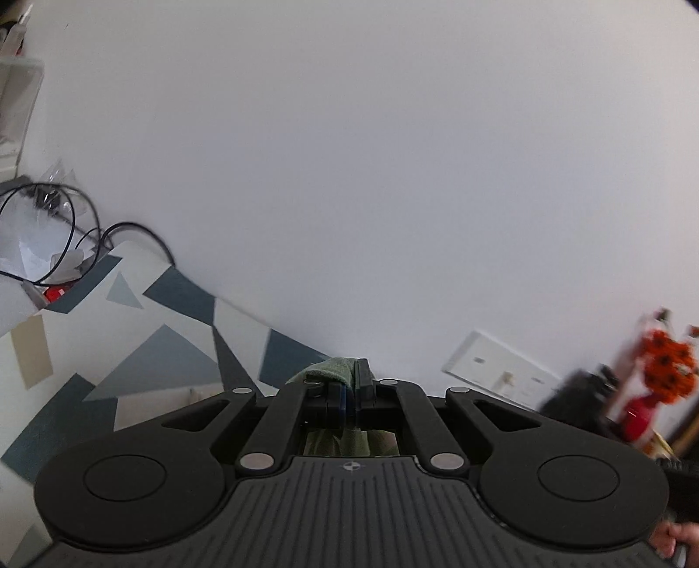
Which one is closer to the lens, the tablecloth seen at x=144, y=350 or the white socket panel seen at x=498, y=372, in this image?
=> the tablecloth
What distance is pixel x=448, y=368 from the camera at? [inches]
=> 21.4 inches
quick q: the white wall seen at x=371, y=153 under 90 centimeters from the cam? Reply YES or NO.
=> YES
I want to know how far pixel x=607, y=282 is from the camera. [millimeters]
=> 487 millimeters
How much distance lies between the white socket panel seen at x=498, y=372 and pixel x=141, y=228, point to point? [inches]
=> 26.0 inches
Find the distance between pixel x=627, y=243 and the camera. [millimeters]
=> 449 millimeters
